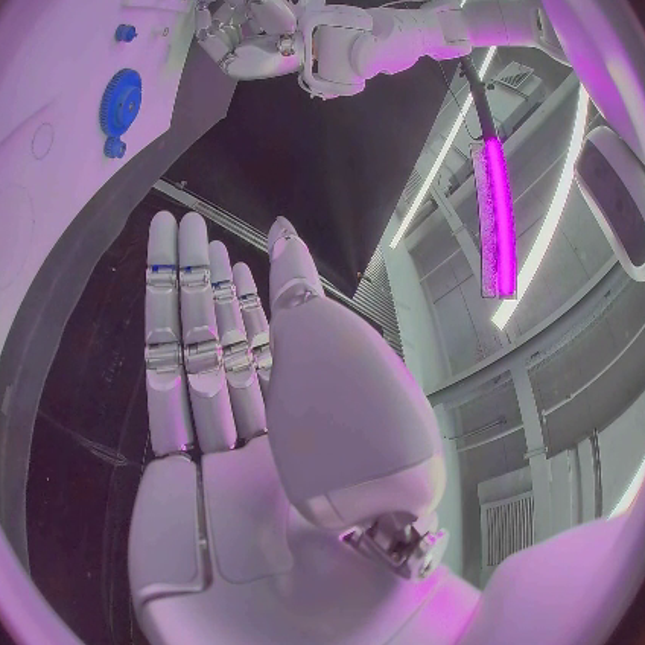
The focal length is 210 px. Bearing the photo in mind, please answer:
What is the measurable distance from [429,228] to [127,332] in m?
3.525

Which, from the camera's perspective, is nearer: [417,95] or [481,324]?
[417,95]

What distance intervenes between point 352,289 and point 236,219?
2.780ft

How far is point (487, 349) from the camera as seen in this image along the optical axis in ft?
6.567

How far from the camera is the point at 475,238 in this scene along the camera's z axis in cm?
216.1

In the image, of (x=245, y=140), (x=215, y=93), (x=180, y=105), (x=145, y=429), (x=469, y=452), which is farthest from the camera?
(x=469, y=452)

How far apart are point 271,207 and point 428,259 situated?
262.2 cm

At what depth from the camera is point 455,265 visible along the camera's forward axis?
2567 millimetres

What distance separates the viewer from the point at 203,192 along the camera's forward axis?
2.739 ft

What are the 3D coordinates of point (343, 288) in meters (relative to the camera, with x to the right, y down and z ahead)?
(0.143, -0.190, 1.421)

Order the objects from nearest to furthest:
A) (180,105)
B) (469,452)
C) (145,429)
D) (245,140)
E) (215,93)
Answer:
(180,105) → (215,93) → (145,429) → (245,140) → (469,452)

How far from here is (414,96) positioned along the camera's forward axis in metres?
0.918

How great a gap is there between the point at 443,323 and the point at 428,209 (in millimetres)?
1463

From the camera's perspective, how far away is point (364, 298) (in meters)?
1.499

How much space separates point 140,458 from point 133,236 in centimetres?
67.1

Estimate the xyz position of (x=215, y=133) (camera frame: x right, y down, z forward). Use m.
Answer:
(-0.501, -0.718, 0.726)

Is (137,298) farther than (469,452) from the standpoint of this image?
No

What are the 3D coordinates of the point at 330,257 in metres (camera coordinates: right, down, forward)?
(0.056, -0.335, 1.310)

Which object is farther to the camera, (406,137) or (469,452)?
(469,452)

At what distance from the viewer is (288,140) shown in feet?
2.853

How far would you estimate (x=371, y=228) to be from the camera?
4.334 feet

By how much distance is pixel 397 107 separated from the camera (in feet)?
3.068

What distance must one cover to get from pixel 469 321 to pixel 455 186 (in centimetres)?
173.4
